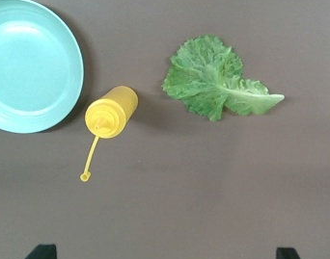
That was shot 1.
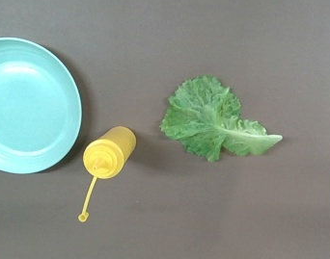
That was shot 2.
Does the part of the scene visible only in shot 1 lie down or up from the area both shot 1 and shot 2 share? down
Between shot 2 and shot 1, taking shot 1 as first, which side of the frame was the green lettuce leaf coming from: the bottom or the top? the top
